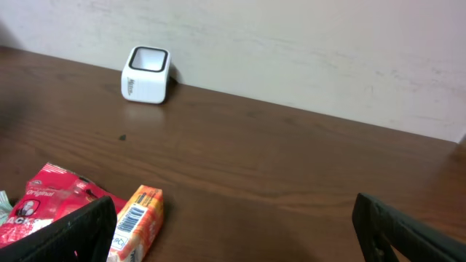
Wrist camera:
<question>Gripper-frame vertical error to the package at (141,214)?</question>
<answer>Down by 87mm</answer>
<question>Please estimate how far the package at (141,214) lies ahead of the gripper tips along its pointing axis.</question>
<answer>90mm</answer>
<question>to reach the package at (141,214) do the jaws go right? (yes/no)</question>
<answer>No</answer>
